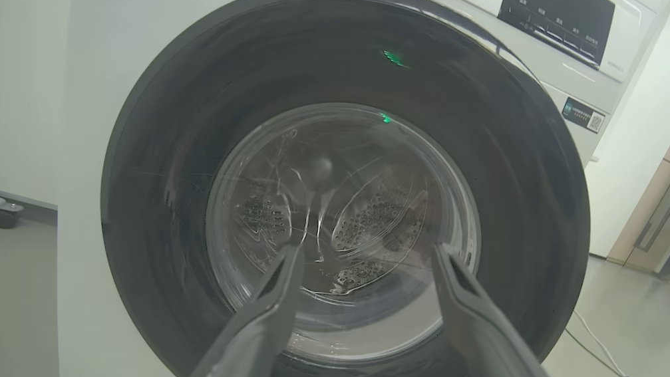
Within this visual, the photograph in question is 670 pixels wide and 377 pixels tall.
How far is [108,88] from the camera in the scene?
12.89 inches

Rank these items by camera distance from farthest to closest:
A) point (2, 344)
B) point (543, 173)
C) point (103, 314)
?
1. point (2, 344)
2. point (103, 314)
3. point (543, 173)

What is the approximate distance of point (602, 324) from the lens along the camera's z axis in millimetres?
1550

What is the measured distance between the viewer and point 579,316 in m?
1.532

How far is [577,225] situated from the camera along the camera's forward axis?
271 millimetres

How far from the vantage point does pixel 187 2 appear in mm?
310

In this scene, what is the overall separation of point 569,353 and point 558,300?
127.2 centimetres

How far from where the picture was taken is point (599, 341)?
1.352m

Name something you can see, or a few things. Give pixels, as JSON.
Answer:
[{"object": "washing machine door", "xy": [155, 183]}]

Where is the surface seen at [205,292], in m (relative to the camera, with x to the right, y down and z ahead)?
(-0.146, 0.119, 0.379)

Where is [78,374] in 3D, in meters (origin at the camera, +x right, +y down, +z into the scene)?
(-0.320, 0.231, 0.410)

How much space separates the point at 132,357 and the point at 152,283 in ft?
0.443

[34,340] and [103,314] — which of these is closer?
[103,314]

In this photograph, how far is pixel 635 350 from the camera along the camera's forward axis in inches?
53.80

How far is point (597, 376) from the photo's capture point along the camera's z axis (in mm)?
1079

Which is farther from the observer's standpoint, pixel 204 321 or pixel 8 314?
pixel 8 314

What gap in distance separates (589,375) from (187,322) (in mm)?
1418

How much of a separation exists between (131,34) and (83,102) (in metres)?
0.081
